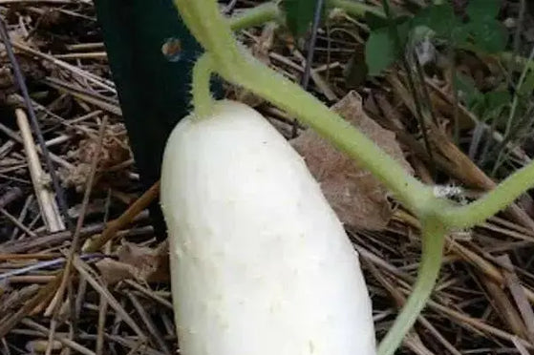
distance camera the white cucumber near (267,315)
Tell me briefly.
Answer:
About 57.3 centimeters.
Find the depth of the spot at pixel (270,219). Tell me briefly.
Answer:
The camera is 57.3 centimeters from the spot at pixel (270,219).
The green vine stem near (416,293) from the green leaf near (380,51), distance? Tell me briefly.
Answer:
approx 10.8 centimeters
